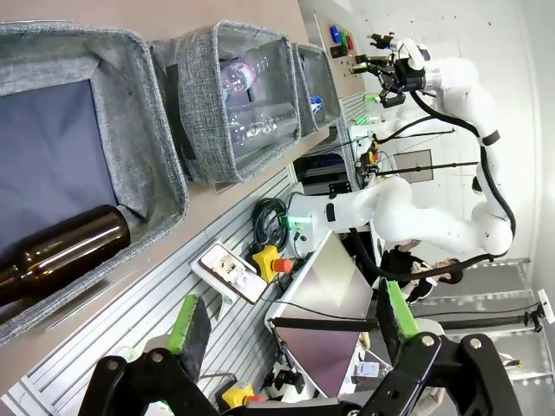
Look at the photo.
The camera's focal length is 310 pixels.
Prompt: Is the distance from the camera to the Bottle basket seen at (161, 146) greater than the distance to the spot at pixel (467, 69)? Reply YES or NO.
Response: NO.

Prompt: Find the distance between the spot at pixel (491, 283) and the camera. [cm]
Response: About 310.5 centimetres.

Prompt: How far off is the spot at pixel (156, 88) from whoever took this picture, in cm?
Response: About 30.5 centimetres.

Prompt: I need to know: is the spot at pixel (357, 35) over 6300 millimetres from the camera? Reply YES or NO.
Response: NO.

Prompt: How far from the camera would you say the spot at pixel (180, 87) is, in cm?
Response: About 35.9 centimetres.

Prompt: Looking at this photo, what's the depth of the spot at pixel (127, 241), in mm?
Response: About 284 millimetres.

